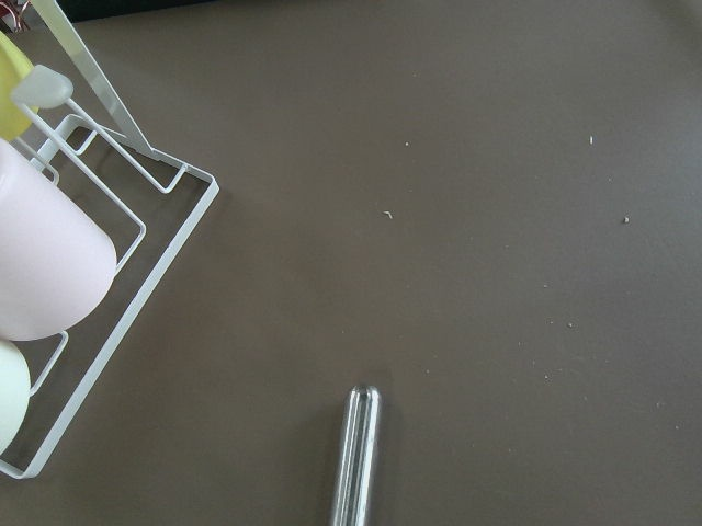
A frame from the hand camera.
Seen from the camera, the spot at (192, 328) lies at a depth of 34.7 cm.
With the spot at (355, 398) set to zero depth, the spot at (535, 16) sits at 12.8 cm.
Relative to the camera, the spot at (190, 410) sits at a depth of 32.9 cm.
